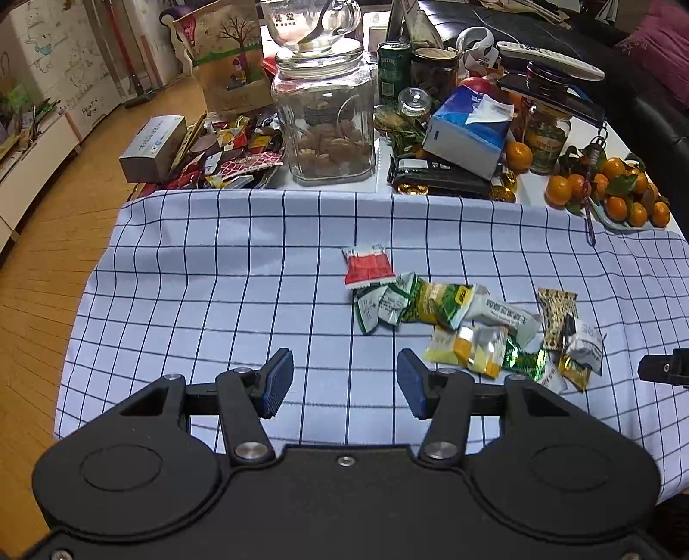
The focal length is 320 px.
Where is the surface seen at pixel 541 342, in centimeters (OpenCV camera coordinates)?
(19.7, 6.3, 28.2)

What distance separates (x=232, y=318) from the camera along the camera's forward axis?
0.33m

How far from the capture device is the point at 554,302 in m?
0.29

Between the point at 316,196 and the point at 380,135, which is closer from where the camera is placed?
the point at 316,196

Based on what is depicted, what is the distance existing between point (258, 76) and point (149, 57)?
194.0 cm

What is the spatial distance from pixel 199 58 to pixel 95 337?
19.45 inches

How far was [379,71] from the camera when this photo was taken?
44.8cm

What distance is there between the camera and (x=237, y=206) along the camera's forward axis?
351 millimetres

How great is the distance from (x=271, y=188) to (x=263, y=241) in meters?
0.12

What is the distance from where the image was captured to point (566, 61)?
30.9 cm

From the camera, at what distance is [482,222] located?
0.35 meters

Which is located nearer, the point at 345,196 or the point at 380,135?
the point at 345,196

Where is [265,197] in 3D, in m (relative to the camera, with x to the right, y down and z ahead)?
(-0.094, -0.095, 0.347)

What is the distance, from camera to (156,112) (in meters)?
1.46

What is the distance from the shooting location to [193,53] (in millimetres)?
427

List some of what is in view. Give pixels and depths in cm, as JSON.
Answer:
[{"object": "red-and-white packet", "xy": [368, 267], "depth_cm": 30.6}, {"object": "tissue pack", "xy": [469, 125], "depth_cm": 34.5}, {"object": "blue checked cloth", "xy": [241, 267], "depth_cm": 35.7}]

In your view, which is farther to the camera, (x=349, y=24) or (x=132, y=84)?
(x=132, y=84)

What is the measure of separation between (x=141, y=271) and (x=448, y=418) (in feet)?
1.33
